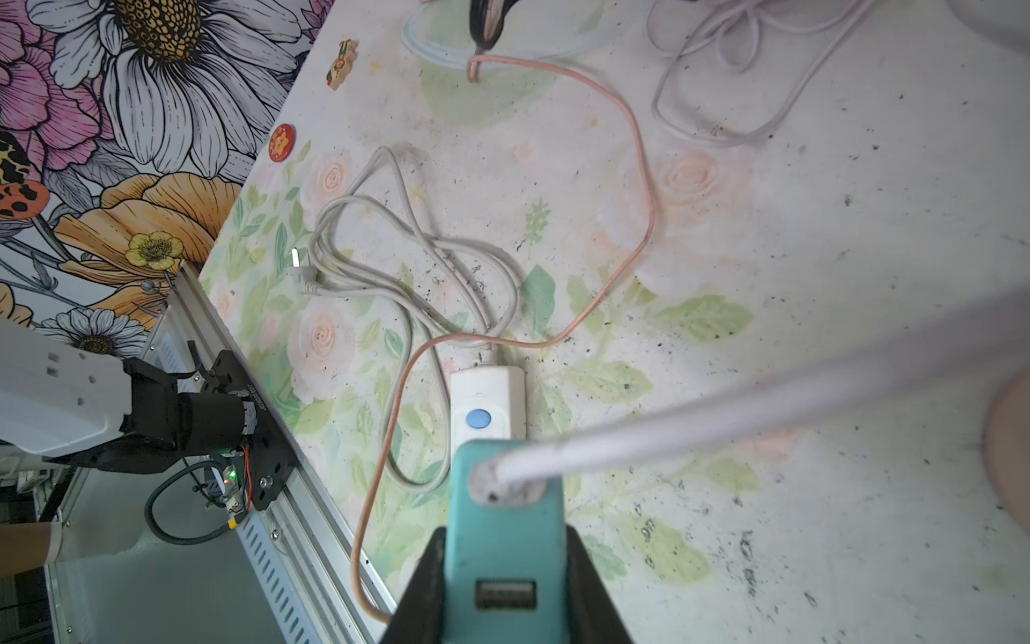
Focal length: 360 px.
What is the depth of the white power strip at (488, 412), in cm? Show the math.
Real size ≈ 5.5 cm
Endpoints: (451, 413), (525, 412)
Size in the image = sqrt((525 - 451)^2 + (413 - 412)^2) = 74 px
Distance = focal length * real size / size in the image = 360 * 5.5 / 74 = 26.8 cm
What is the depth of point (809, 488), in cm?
19.5
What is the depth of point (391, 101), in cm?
40.0
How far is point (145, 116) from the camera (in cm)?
45.7
